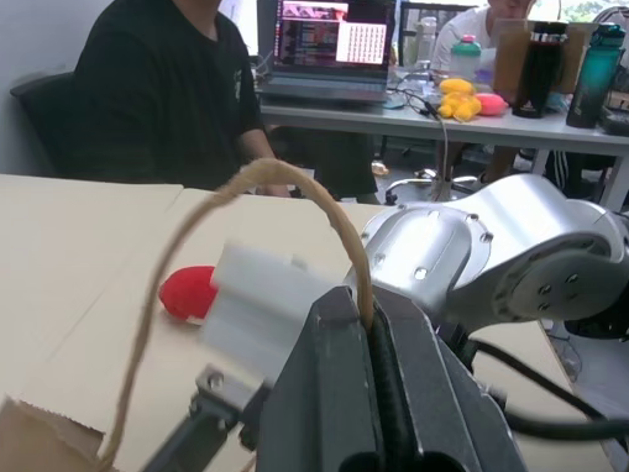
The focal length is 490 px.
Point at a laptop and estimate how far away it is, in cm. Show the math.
Position in the image: (331, 52)
Edge pixels: (274, 43), (389, 52)
Apparent size = √((389 − 274)² + (52 − 43)²) = 115 px
Physical size ≈ 31.8 cm
Distance from the camera = focal length × physical size ÷ apparent size = 490 × 31.8 ÷ 115 = 135.5 cm
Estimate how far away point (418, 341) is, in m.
0.072
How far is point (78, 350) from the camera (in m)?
0.410
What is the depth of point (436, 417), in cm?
6.2
